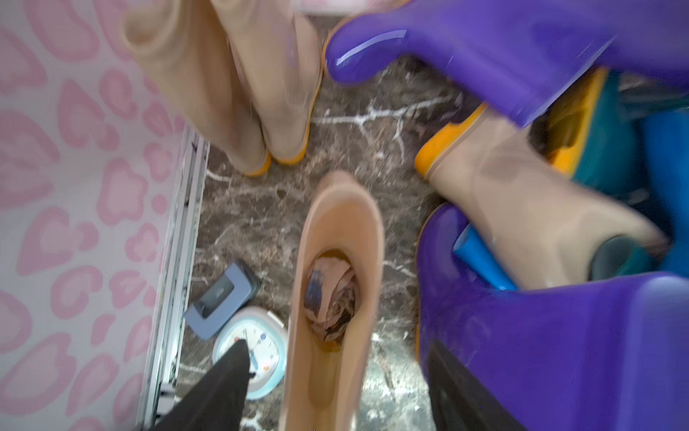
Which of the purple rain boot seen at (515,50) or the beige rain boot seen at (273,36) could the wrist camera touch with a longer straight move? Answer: The purple rain boot
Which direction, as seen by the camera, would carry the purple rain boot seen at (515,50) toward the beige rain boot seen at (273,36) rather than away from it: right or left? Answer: Left
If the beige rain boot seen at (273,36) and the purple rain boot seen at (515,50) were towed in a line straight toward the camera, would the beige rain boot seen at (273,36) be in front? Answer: Yes
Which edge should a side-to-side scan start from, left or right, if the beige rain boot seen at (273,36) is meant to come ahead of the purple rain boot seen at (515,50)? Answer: Left
